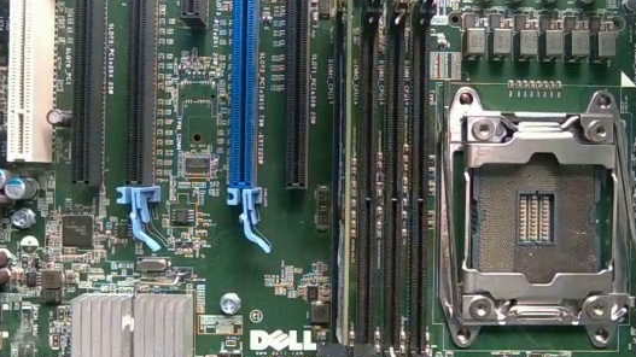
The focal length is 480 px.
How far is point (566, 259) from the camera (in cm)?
18.9
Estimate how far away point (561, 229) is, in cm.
18.9
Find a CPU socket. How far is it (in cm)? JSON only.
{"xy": [534, 222], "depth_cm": 18.9}
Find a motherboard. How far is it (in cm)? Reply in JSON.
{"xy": [273, 129], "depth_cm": 19.0}
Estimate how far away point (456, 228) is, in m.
0.189
